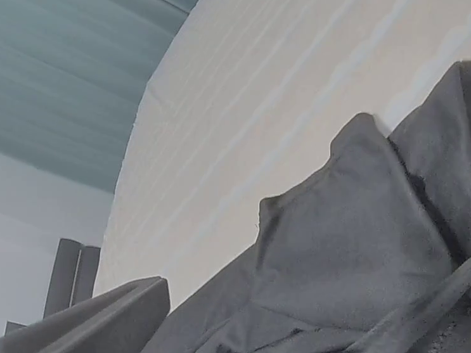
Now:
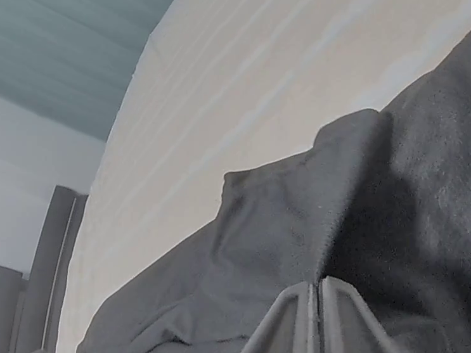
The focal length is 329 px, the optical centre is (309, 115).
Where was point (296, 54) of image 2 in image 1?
[309, 97]
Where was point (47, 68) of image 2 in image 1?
[46, 120]
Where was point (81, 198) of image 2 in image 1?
[87, 248]
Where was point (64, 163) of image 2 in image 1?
[68, 215]
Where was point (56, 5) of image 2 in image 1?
[52, 59]
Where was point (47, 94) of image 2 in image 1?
[47, 147]
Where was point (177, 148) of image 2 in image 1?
[201, 188]
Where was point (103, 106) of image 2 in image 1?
[103, 155]
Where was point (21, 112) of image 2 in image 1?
[21, 166]
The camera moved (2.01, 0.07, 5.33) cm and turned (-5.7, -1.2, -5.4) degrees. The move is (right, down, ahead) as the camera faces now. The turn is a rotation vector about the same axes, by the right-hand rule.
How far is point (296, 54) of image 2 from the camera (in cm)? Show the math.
Same point in image 1: (309, 97)
Lens distortion: small
With the camera's turn undone = (309, 97) rotated by (5.7, 1.2, 5.4) degrees = (319, 64)
Disparity in x = 319 - 296 = 23 px
Pixels from centre = 319 - 309 = 10 px
Depth = (focal length * move right - pixels from centre * move ahead) / disparity = (329 * 2.01 - 10 * 5.33) / 23 = (661.29 - 53.3) / 23 = 607.99 / 23 = 26.4 cm
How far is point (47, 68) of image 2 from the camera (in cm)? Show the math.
Same point in image 1: (46, 120)
Lens distortion: too large to triangulate
Depth by eye: about 173.6 cm
